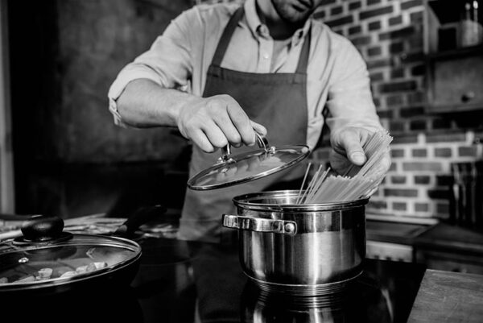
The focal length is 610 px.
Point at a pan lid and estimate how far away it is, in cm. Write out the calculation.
Location: (247, 164)
Edge pixels: (187, 184), (308, 148)
Apparent size = √((308 − 187)² + (184 − 148)²) = 126 px
Real size ≈ 20.1 cm
Depth = focal length × real size ÷ apparent size = 610 × 20.1 ÷ 126 = 97.3 cm
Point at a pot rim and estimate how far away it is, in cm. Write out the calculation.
Location: (291, 208)
Edge pixels: (232, 200), (364, 204)
Apparent size = √((364 − 232)² + (204 − 200)²) = 132 px
Real size ≈ 19.1 cm
Depth = focal length × real size ÷ apparent size = 610 × 19.1 ÷ 132 = 88.3 cm
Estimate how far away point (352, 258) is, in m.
0.90
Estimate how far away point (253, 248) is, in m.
0.91
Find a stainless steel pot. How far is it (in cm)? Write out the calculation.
Location: (299, 242)
Edge pixels: (223, 225), (365, 254)
Apparent size = √((365 − 223)² + (254 − 225)²) = 145 px
Real size ≈ 20.8 cm
Depth = focal length × real size ÷ apparent size = 610 × 20.8 ÷ 145 = 87.5 cm
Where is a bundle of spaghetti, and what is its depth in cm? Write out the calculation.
Location: (348, 181)
Edge pixels: (296, 203), (391, 141)
Apparent size = √((391 − 296)² + (203 − 141)²) = 113 px
Real size ≈ 18.7 cm
Depth = focal length × real size ÷ apparent size = 610 × 18.7 ÷ 113 = 100.9 cm
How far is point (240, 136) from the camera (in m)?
0.99
